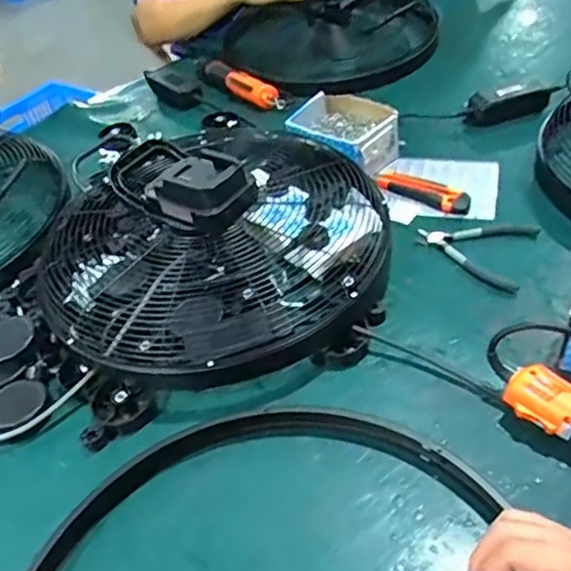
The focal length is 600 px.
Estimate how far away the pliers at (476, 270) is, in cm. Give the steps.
Edge pixels: (418, 242), (539, 229)
Actual span across the view ≈ 15.6 cm
Span in the image = √((539 − 418)² + (242 − 229)²) = 122 px
Depth = focal length × actual span ÷ span in the image = 600 × 15.6 ÷ 122 = 76.7 cm
